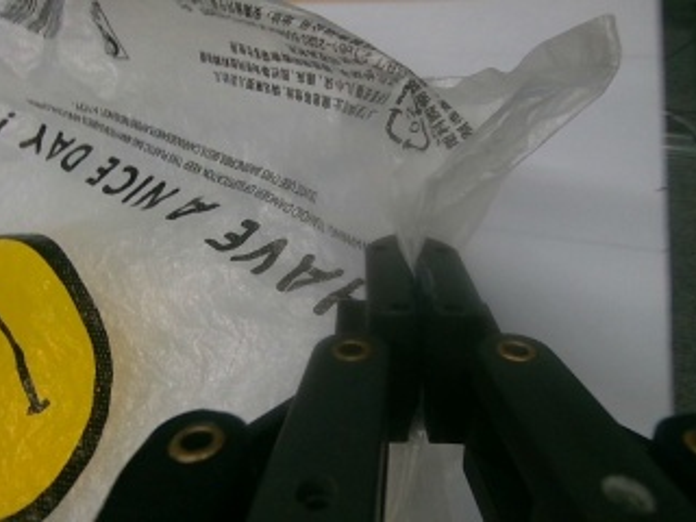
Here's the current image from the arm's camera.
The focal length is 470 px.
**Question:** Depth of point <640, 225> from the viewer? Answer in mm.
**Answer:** approx. 144 mm

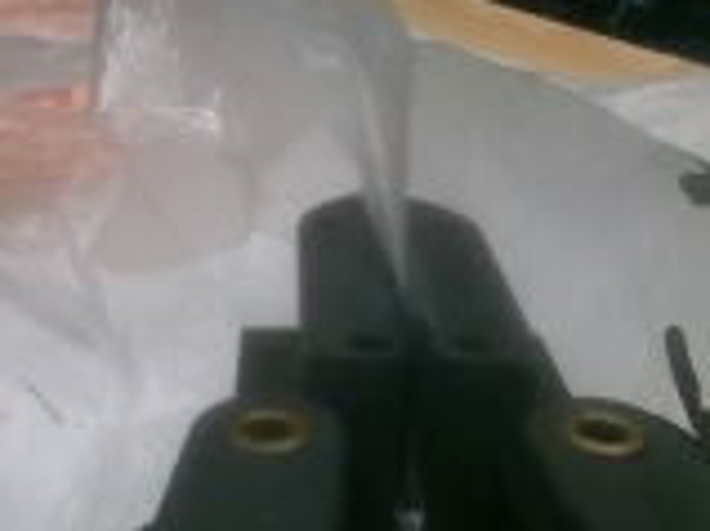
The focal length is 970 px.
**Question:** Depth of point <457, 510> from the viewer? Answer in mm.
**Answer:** approx. 81 mm

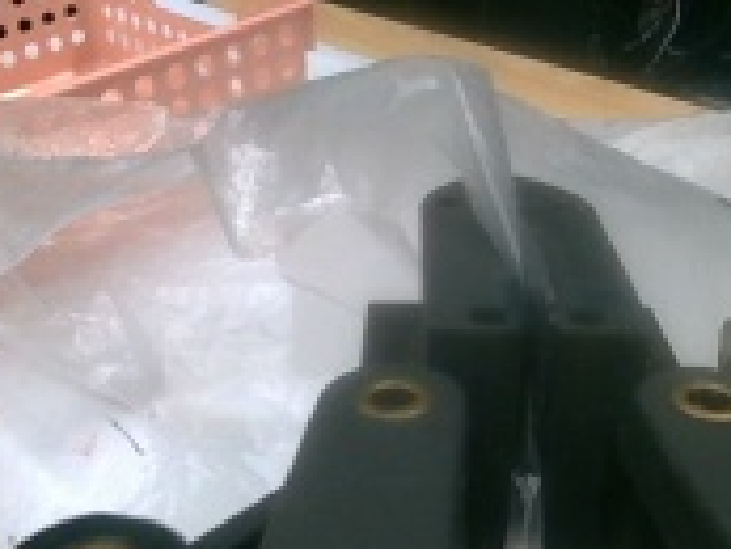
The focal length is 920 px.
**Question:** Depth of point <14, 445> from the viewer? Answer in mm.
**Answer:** approx. 308 mm

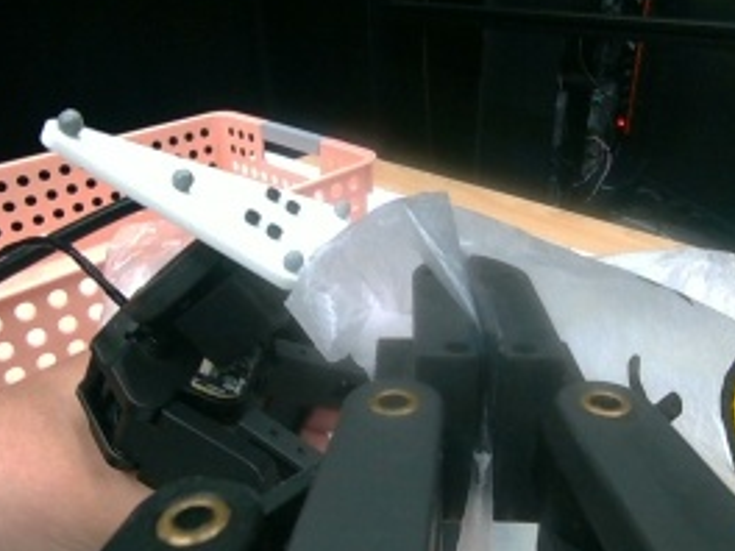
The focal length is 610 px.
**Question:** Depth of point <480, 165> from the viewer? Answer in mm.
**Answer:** approx. 1770 mm

